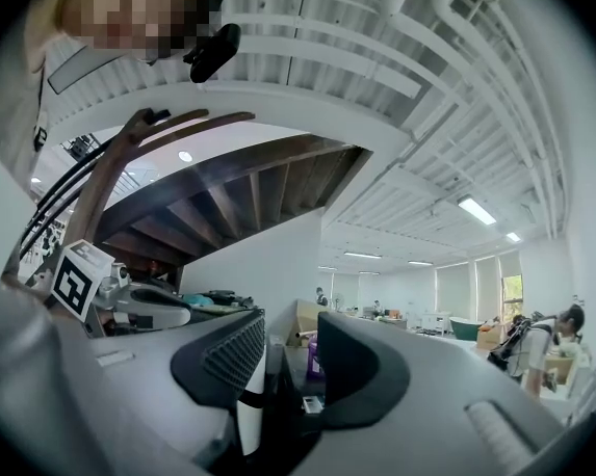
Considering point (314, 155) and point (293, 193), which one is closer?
point (314, 155)

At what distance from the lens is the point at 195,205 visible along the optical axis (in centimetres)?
110.5

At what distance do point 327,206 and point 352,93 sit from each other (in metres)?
1.485

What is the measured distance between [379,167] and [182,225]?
1.768 meters

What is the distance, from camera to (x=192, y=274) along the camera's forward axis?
174.8 cm

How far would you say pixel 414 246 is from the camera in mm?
3697

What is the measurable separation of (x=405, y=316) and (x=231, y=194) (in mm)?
5697

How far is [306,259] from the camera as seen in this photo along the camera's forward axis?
2.151m

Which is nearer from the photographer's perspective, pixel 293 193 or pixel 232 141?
pixel 232 141

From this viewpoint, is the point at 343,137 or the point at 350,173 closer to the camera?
the point at 343,137

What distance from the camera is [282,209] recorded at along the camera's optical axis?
2032mm

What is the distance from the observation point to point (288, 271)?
2.043m

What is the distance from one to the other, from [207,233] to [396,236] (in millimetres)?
3632

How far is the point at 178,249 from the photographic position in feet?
5.225

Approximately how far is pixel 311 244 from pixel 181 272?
1.795 m

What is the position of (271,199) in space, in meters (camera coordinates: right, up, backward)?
(-0.257, 0.387, -1.516)

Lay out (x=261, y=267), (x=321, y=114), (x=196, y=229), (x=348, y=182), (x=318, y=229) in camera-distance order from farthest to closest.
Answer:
(x=318, y=229) → (x=261, y=267) → (x=348, y=182) → (x=196, y=229) → (x=321, y=114)

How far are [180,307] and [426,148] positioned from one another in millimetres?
1999

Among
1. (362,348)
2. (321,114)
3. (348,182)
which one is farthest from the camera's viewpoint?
(348,182)

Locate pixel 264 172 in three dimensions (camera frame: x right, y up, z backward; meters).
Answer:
(-0.254, 0.507, -1.135)

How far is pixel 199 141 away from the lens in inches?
32.74

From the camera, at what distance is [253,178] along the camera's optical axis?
1.042 meters

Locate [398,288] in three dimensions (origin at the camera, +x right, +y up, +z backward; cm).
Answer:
(337.7, -169.6, -465.8)
